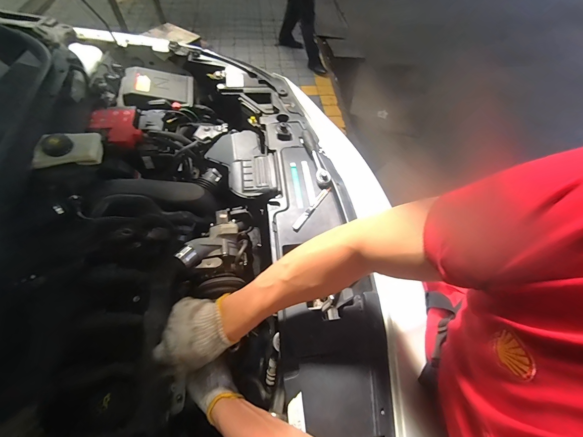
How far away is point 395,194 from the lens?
2455 millimetres

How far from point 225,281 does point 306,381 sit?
252 millimetres

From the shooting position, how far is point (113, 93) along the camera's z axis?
0.806 metres

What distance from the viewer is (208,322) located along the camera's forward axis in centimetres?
42.1

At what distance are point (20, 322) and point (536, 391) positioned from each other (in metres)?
0.640

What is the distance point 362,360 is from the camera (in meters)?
0.471

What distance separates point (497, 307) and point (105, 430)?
53.0 cm

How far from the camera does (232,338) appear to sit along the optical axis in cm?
41.3

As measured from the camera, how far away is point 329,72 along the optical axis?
243.5 cm

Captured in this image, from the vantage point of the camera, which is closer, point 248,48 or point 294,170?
point 294,170

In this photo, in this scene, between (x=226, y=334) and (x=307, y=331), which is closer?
(x=226, y=334)

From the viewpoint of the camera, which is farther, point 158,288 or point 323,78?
point 323,78

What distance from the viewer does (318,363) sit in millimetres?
469

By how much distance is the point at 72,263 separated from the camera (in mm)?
526

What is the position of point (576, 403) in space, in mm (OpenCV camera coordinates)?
(169, 110, 164)

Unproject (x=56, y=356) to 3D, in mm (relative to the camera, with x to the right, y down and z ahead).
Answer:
(-365, 214, 431)

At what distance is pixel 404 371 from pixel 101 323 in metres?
0.531

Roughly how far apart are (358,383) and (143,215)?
511 mm

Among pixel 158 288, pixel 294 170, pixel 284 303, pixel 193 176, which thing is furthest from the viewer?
pixel 193 176

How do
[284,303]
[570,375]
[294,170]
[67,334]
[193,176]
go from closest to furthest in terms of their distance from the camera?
[570,375] → [284,303] → [67,334] → [294,170] → [193,176]

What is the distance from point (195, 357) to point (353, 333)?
0.267 m

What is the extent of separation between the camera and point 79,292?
1.665ft

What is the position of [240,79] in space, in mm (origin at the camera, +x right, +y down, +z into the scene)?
(-163, -448, 892)
